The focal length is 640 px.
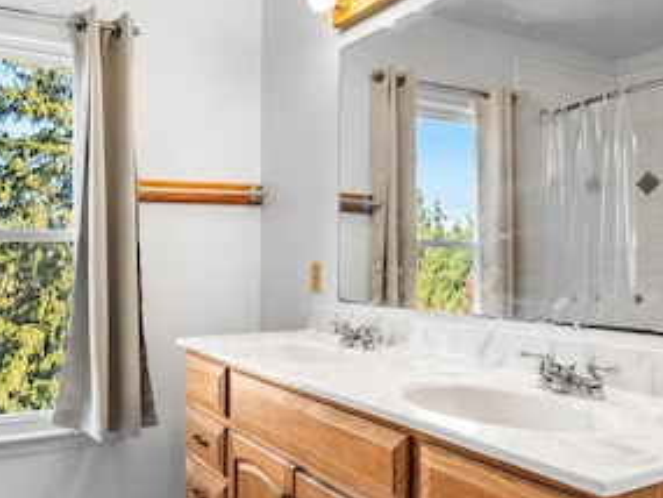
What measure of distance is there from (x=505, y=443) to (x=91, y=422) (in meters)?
1.71

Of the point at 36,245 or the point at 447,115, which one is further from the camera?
the point at 36,245

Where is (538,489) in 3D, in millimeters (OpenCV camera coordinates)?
(308, 368, 995)

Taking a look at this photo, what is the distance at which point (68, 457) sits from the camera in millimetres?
2387

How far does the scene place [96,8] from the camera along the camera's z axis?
2359mm

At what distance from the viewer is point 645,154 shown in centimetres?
146

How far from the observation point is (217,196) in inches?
107

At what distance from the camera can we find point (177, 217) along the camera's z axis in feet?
8.67

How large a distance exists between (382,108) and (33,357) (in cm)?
165

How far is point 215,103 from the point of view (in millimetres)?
2735

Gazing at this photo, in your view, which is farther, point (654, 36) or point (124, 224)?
point (124, 224)

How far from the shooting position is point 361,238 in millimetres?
2266

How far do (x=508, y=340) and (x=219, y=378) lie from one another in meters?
0.84

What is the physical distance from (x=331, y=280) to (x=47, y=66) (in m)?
1.42

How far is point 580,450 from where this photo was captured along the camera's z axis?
102 cm

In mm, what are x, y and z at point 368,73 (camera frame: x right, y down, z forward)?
(114, -601, 2243)

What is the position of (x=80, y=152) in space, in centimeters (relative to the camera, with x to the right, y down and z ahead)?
(-96, -37, 234)

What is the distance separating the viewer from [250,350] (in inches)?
79.7

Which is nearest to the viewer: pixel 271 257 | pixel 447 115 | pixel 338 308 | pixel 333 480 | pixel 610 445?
pixel 610 445

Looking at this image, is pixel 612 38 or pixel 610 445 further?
pixel 612 38

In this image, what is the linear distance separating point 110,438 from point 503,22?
2053 mm

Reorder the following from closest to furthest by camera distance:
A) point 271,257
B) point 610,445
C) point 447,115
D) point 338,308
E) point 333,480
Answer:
point 610,445, point 333,480, point 447,115, point 338,308, point 271,257

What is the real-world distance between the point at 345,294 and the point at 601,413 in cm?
113
